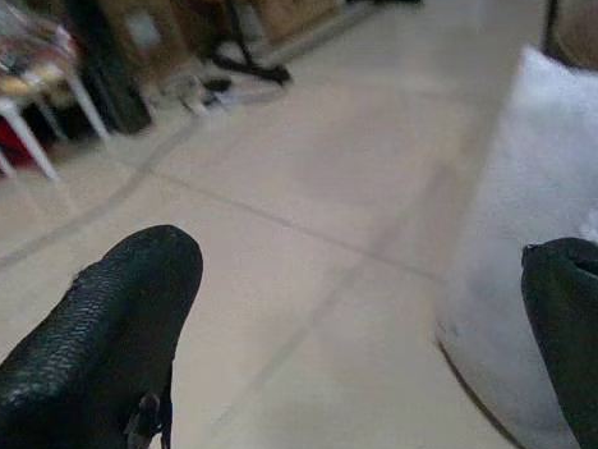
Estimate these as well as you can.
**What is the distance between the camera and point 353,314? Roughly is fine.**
833 mm

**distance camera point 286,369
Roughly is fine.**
790 mm

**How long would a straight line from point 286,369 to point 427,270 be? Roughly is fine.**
279 mm

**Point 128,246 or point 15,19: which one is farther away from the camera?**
point 15,19

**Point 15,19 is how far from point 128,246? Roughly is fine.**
1419 mm

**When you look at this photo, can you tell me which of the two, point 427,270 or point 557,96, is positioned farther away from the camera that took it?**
point 427,270

